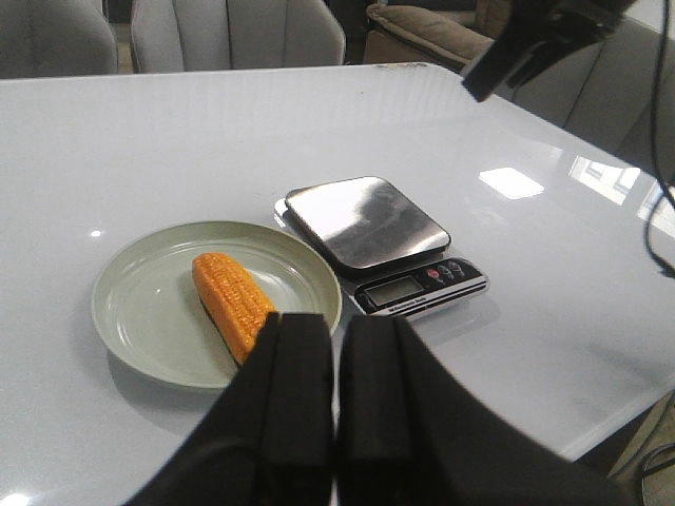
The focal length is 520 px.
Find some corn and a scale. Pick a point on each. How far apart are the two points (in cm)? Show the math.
Corn: pixel (237, 306), depth ≈ 39.5 cm
Scale: pixel (387, 253), depth ≈ 49.1 cm
Difference in the image plane ≈ 12.9 cm
Depth difference = 49.1 - 39.5 = 9.6 cm
Total distance = sqrt(difference in the image plane^2 + depth difference^2) = sqrt(12.9^2 + 9.6^2) = 16.1 cm
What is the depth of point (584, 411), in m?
0.424
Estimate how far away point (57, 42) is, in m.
0.957
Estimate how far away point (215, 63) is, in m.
1.192
